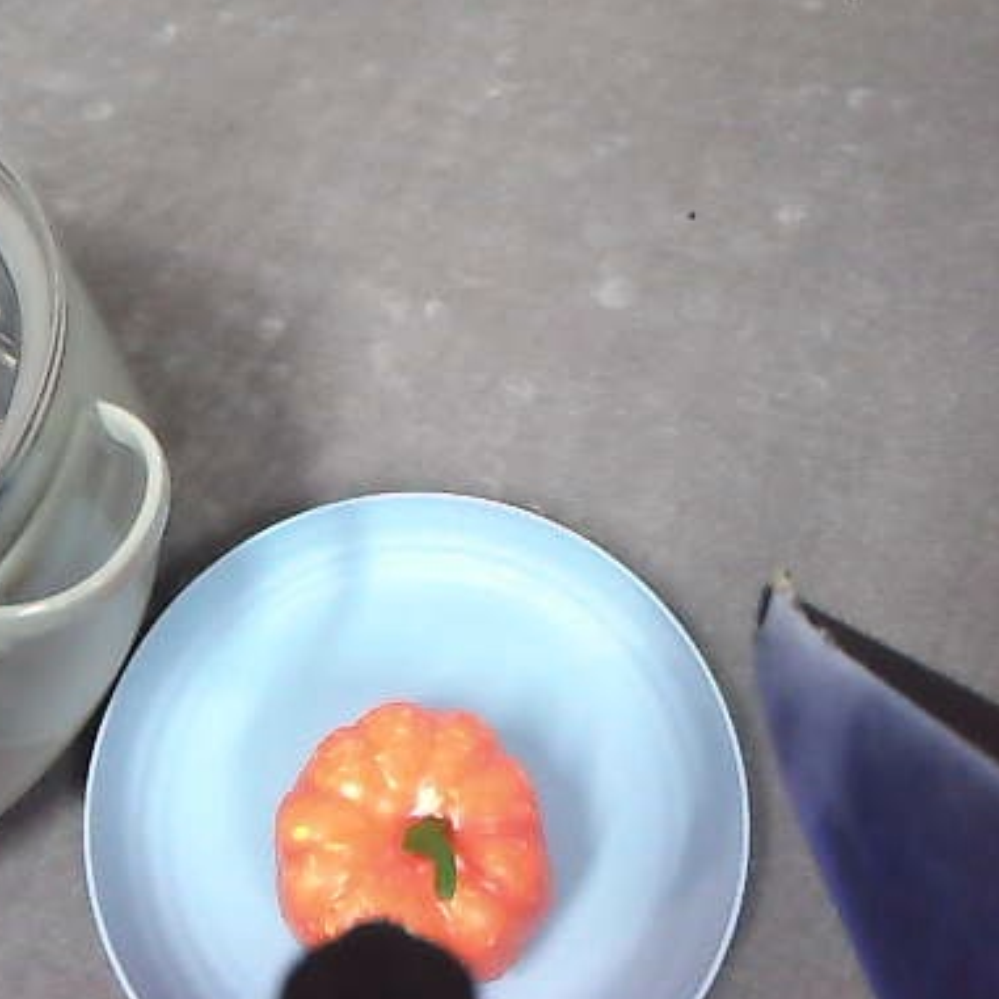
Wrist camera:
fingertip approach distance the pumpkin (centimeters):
14
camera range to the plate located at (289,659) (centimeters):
41
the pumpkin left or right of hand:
right
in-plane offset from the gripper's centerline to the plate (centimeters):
left: 2; down: 16
